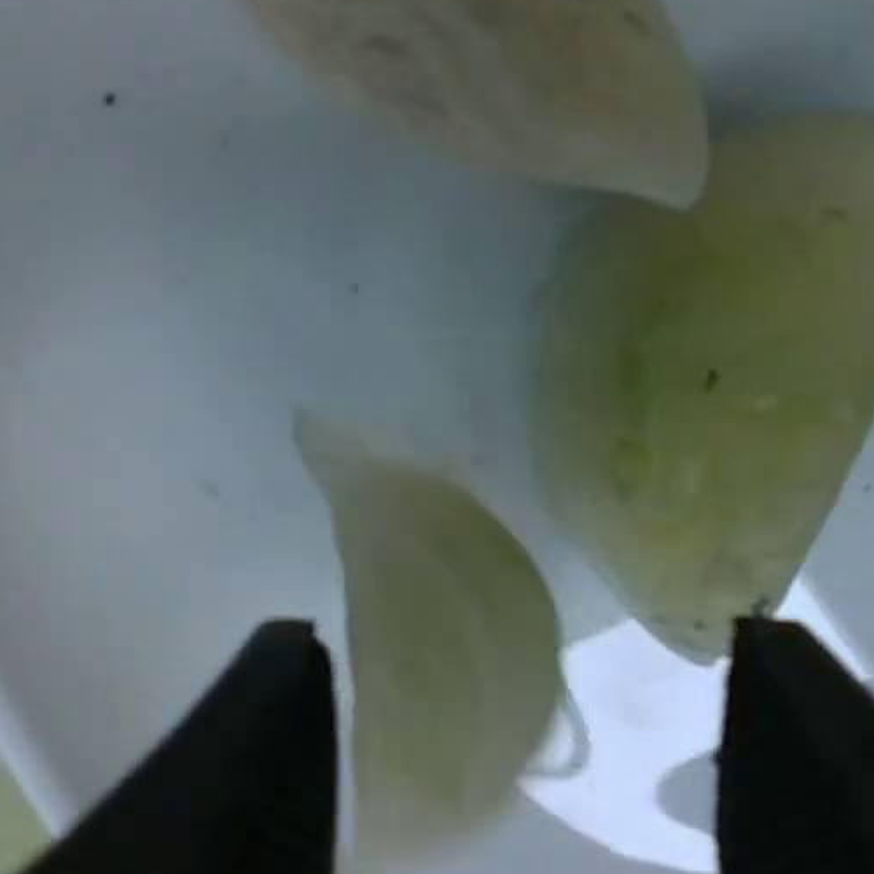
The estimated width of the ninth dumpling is 22 millimetres.
